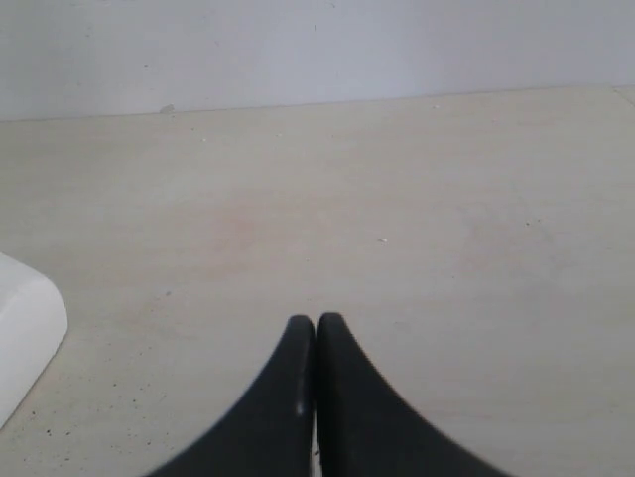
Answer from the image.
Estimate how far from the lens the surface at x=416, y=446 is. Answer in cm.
~6.5cm.

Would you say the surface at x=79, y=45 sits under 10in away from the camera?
No.

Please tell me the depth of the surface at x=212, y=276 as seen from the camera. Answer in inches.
~16.3in.

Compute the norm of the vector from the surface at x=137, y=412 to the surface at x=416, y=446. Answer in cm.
~29.7cm.

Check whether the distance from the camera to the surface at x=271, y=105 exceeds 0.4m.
Yes.

